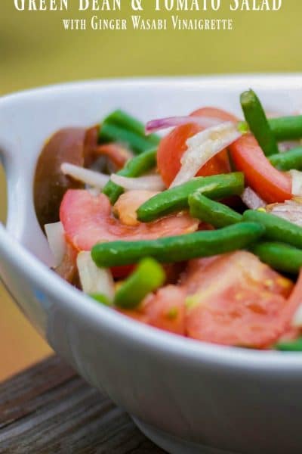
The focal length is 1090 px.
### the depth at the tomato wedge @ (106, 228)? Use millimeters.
390 millimeters

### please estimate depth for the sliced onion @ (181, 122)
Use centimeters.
42.5 centimeters

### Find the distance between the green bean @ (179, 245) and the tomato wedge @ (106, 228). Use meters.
0.050 meters

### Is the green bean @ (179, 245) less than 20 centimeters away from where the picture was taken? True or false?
false

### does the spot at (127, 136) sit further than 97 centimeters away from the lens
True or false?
false

